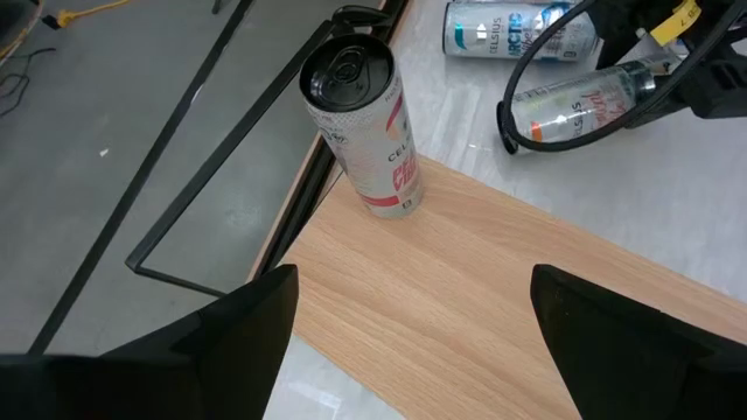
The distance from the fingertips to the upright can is 12.1 cm.
